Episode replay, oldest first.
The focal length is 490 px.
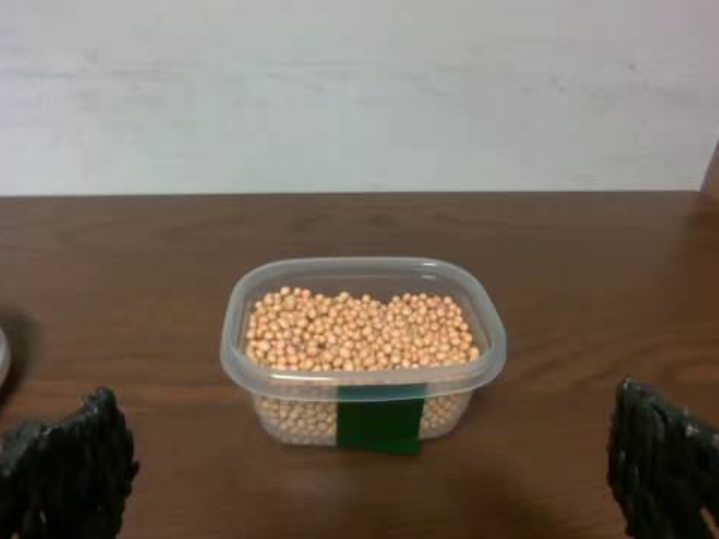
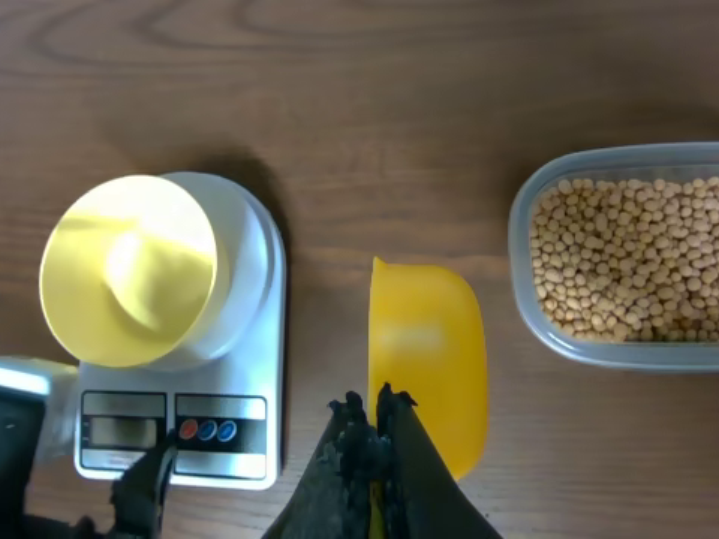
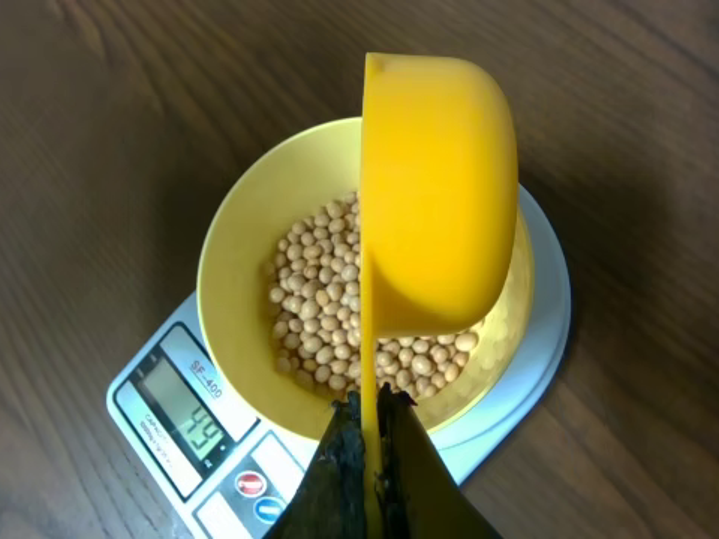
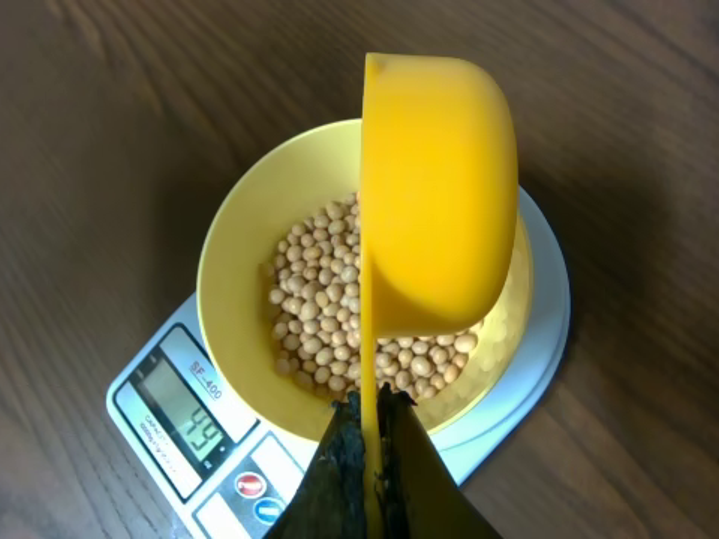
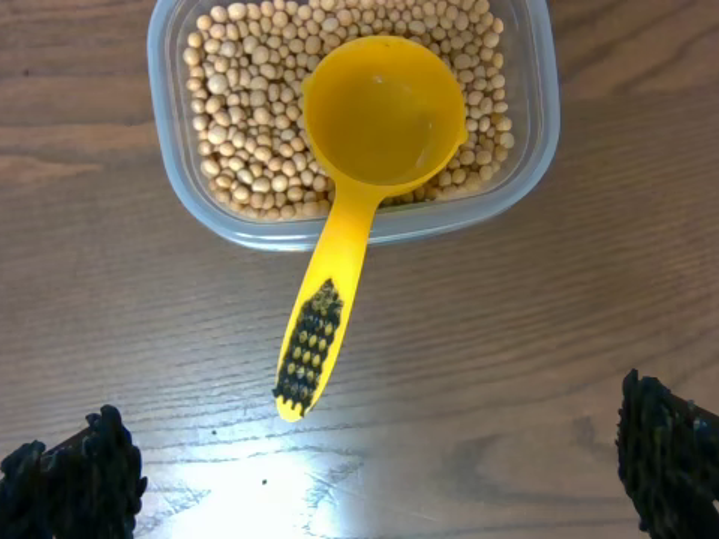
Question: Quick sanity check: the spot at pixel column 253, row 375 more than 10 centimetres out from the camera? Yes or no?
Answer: yes

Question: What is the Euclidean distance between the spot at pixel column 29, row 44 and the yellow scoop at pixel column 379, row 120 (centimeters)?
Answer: About 18.8 centimetres apart.

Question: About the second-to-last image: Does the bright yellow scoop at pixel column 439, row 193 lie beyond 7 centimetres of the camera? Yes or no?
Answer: yes

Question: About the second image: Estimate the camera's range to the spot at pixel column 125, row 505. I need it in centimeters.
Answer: Approximately 23.8 centimetres.

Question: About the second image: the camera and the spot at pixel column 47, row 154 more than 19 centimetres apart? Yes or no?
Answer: yes

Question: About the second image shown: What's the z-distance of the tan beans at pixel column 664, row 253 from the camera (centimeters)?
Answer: I'd say 27.1 centimetres.

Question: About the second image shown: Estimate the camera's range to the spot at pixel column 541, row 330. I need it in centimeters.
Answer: About 25.6 centimetres.

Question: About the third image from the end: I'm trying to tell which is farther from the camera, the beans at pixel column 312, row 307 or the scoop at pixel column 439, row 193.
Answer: I think the beans.

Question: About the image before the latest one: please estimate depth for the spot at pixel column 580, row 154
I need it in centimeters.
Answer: That's 25.1 centimetres.

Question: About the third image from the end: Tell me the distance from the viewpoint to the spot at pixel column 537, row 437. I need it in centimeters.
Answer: Somewhere near 21.9 centimetres.

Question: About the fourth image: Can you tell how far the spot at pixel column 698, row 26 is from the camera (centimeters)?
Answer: Looks like 25.9 centimetres.

